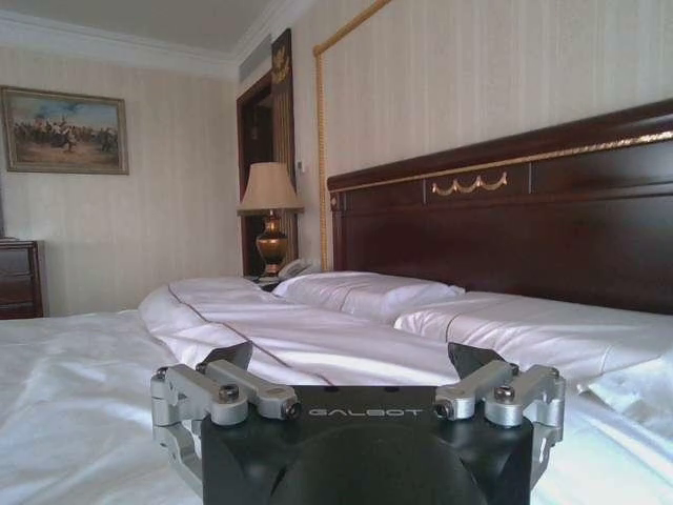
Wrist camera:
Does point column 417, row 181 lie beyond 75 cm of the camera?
yes
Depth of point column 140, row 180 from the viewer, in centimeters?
about 336.5 cm
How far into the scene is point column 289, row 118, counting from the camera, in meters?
about 2.788 m
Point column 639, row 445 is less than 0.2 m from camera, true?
no
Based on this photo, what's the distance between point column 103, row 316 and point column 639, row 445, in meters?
about 1.571 m
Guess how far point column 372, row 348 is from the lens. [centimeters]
about 70.9 cm
